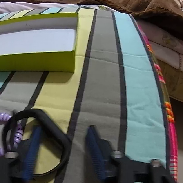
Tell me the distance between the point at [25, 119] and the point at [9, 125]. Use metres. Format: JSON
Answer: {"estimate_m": 0.023}
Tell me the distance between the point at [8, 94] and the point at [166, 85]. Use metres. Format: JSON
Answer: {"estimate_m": 0.559}
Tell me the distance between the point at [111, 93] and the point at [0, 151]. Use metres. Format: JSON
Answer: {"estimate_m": 0.137}
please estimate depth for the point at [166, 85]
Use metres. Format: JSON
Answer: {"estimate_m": 0.511}
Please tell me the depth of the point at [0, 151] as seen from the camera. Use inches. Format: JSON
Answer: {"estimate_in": 3.8}
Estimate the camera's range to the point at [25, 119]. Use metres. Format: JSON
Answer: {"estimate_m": 0.129}
